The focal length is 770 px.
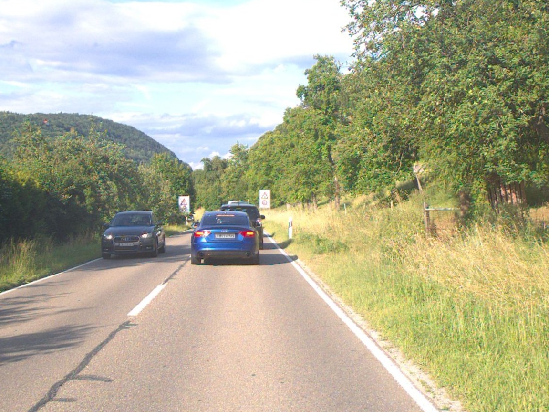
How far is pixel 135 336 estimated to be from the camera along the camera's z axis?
905 cm

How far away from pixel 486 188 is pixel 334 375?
2379 centimetres

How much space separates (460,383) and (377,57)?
9.71 meters

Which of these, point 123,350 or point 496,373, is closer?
point 496,373

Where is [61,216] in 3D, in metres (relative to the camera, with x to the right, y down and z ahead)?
(-10.17, 0.51, 36.81)

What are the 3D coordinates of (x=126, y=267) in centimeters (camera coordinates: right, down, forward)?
(-391, 154, 2031)

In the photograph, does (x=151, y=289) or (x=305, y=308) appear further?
(x=151, y=289)

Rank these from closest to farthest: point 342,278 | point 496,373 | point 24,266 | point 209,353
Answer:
point 496,373, point 209,353, point 342,278, point 24,266

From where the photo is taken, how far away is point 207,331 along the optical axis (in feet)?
31.3

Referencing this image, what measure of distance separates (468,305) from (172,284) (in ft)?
23.2

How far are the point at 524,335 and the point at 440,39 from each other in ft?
23.6

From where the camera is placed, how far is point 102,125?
47.5 metres

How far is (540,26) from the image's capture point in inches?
507

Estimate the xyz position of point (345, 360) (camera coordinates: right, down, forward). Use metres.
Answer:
(0.71, 1.48, 7.74)

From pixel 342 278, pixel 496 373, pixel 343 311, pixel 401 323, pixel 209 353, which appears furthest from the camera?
pixel 342 278

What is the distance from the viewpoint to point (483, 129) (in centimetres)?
1206

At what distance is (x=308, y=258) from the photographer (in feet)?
73.8

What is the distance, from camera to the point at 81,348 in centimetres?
831

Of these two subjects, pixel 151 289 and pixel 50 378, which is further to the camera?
pixel 151 289

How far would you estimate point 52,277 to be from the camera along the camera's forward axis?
18.0 m

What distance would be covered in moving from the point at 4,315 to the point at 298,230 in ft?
81.2

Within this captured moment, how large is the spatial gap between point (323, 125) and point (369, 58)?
114 feet

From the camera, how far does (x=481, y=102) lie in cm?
1309
